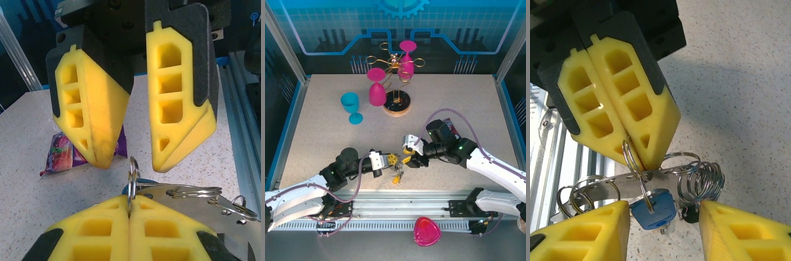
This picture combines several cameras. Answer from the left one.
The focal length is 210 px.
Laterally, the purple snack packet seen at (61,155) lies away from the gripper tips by 12.7 cm to the left.
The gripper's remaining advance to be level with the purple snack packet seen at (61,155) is 26.0 cm.
